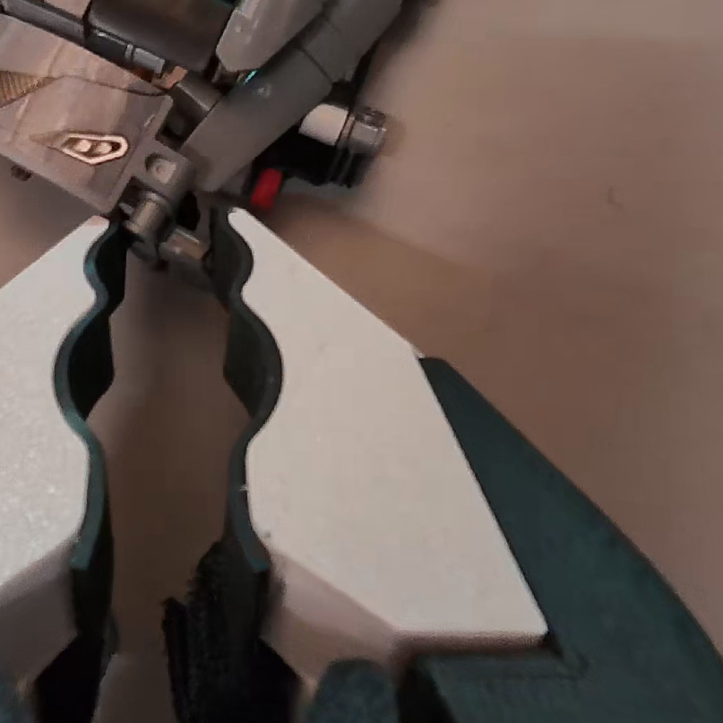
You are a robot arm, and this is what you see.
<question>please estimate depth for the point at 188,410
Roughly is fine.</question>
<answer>About 0.15 metres.</answer>
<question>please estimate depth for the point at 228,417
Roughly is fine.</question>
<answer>About 0.16 metres.</answer>
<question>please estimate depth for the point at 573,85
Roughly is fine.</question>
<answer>About 0.18 metres.</answer>
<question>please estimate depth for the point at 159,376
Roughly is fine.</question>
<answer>About 0.15 metres.</answer>
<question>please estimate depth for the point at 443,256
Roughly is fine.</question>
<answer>About 0.17 metres.</answer>
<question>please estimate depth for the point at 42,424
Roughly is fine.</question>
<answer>About 0.08 metres.</answer>
